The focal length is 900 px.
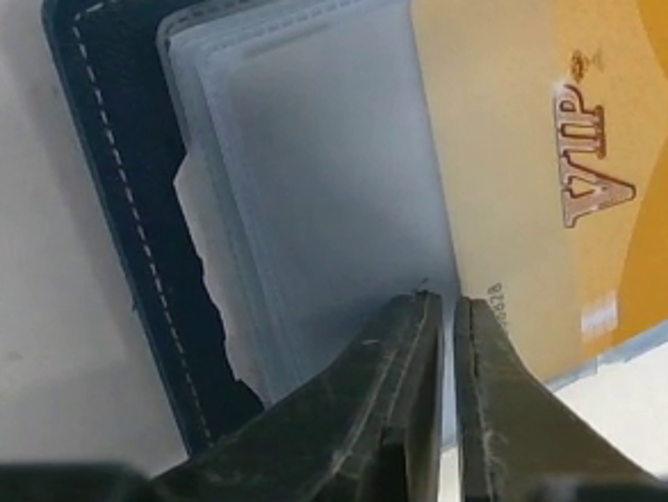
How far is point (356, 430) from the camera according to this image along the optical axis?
8.8 cm

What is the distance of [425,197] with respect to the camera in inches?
5.55

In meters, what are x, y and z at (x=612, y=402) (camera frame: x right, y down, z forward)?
(0.064, 0.035, 0.201)

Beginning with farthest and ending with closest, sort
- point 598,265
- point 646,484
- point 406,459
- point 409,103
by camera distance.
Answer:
point 598,265 → point 409,103 → point 406,459 → point 646,484

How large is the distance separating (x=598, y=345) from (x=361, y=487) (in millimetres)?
109

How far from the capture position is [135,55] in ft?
0.40

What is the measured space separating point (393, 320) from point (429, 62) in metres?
0.04

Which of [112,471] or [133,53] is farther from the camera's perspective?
[133,53]

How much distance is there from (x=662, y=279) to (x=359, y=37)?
85mm

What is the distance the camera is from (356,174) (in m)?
0.14

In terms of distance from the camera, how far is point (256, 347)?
0.473 ft

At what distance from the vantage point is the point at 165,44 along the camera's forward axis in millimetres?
115

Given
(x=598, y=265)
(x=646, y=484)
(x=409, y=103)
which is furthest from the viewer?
(x=598, y=265)

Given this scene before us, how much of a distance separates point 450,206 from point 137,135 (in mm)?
49

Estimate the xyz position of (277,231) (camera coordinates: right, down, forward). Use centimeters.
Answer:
(-0.8, -0.3, 13.6)

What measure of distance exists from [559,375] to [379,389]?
0.271 feet

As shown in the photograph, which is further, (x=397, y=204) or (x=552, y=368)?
(x=552, y=368)

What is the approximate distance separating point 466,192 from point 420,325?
0.03 meters

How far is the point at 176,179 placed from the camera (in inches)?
5.08

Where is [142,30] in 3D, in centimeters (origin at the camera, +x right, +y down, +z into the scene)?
(-2.4, -2.9, 11.9)

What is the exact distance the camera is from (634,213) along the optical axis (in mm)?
160

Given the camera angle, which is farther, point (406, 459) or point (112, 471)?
point (406, 459)

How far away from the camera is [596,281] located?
0.536 ft
